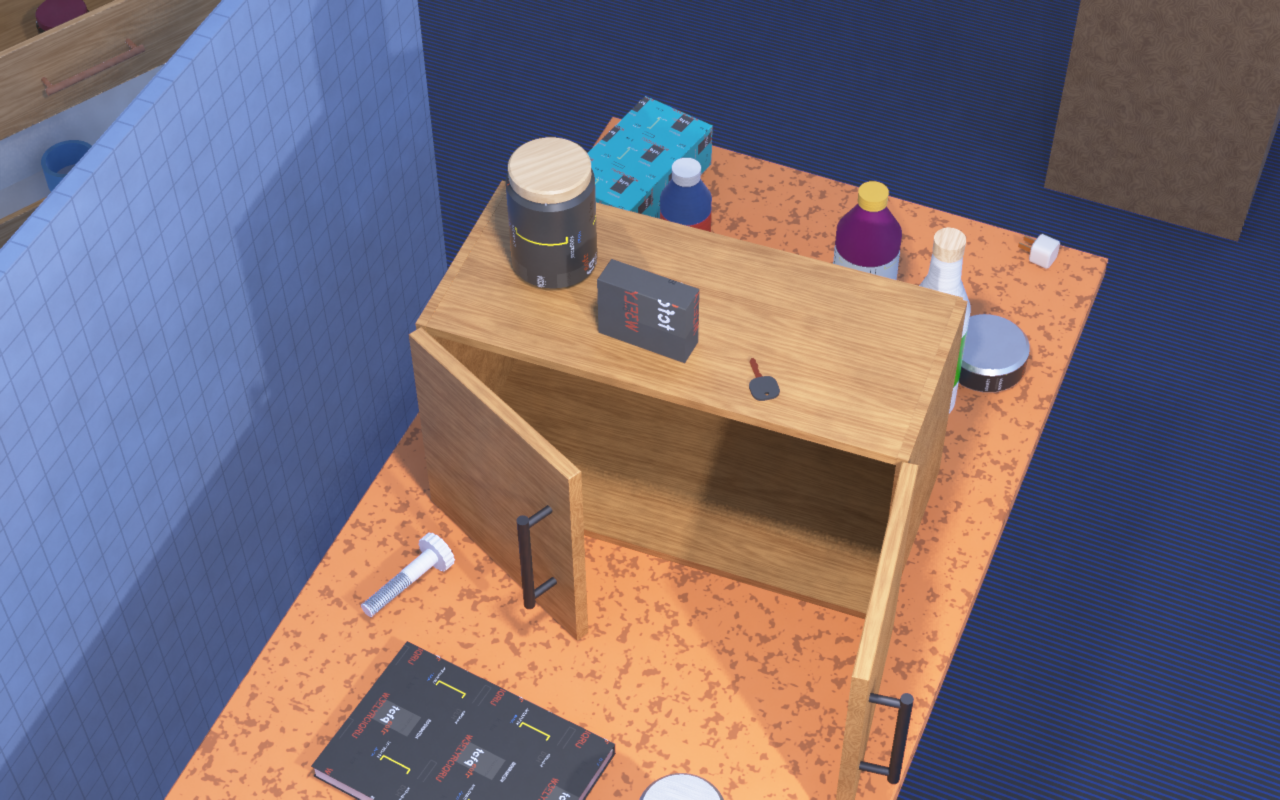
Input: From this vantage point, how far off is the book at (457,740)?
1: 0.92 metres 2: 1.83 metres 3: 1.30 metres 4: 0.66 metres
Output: 2
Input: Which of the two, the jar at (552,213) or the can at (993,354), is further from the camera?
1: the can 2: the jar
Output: 1
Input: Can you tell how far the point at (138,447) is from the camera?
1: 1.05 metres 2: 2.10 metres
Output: 2
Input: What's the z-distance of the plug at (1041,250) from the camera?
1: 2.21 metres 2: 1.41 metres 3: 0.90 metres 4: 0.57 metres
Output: 1
